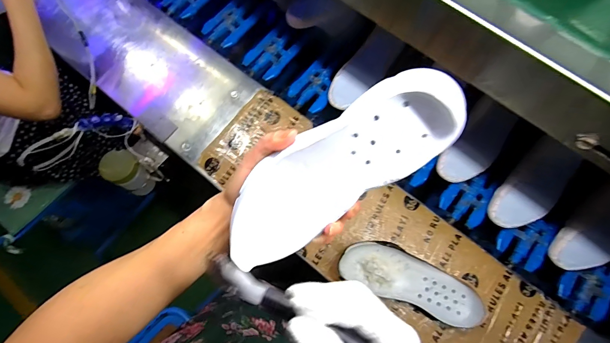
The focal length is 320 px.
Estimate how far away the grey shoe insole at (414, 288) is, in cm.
57.8
